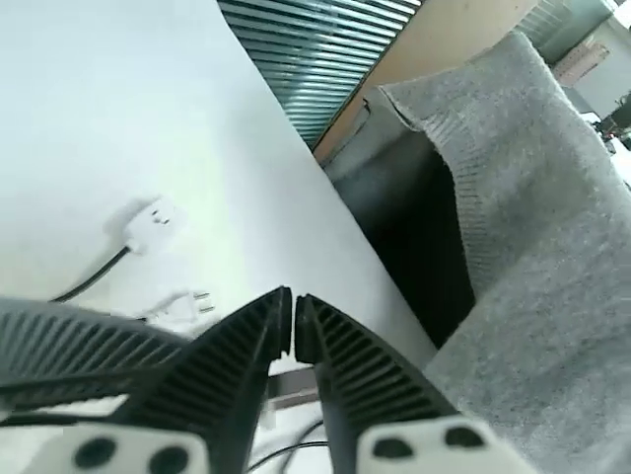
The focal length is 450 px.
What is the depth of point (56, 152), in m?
0.38
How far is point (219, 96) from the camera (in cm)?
52.5
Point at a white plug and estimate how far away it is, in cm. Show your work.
Position in the image: (154, 226)
Endpoints: (139, 212), (166, 241)
Apparent span = √((166 - 139)² + (241 - 212)²) = 40 px
Real span ≈ 3.4 cm
Distance from the camera = focal length × real span / apparent span = 450 × 3.4 / 40 = 38.2 cm
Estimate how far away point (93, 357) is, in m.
0.12
